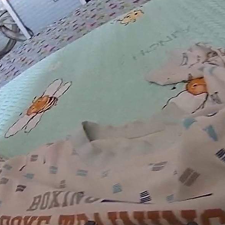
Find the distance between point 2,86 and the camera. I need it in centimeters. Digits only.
100.2

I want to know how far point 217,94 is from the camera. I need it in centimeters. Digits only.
25.7

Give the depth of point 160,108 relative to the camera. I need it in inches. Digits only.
13.7

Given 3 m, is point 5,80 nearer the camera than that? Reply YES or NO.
YES

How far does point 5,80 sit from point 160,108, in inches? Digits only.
35.4

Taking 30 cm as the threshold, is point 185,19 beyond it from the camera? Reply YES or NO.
YES

